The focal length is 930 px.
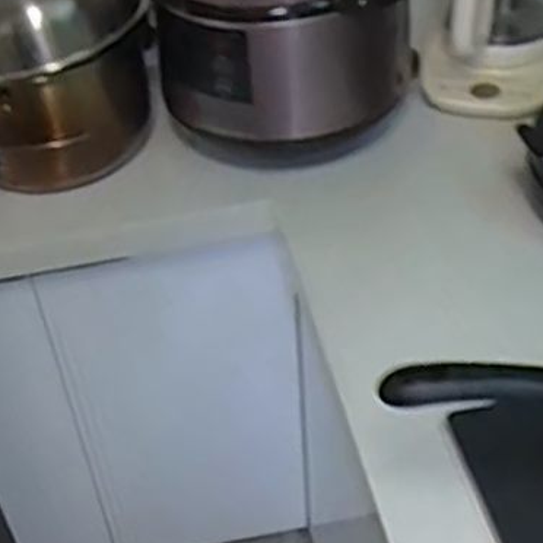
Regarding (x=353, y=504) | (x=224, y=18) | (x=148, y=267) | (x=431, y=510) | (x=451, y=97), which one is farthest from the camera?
(x=353, y=504)

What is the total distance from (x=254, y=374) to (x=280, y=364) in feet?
0.131

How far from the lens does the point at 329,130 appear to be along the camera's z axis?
1094 millimetres

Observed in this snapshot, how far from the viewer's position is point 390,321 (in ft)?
4.028

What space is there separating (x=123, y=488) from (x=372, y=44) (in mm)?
771

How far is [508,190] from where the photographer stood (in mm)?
1168

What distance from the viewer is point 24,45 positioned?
0.979 m

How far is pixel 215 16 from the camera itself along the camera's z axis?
977 mm

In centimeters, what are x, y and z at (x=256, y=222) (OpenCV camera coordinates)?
(-1.9, -5.8, 110.9)

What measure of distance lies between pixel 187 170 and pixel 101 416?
0.434 meters

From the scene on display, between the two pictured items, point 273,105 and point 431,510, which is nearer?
point 431,510

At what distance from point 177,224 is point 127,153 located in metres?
0.116

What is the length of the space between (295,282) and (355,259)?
0.265 feet

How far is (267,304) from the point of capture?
1221 mm

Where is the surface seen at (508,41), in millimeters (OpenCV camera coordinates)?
(293, -285, 1203)

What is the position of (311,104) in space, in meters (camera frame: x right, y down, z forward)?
(0.044, -0.187, 1.059)

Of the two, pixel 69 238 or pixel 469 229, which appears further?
pixel 469 229

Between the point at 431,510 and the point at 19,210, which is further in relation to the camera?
the point at 19,210

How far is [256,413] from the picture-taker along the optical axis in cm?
136.4

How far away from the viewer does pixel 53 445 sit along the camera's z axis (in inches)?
52.50

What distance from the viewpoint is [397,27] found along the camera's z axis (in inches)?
41.75

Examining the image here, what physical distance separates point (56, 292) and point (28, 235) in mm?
96

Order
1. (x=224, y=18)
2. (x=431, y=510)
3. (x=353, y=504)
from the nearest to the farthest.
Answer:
(x=431, y=510) → (x=224, y=18) → (x=353, y=504)
